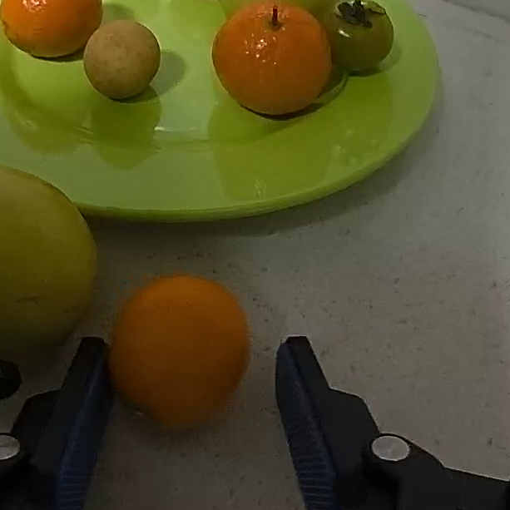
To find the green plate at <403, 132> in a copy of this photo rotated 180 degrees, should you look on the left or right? Left.
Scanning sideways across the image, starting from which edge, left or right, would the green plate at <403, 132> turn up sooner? Right.
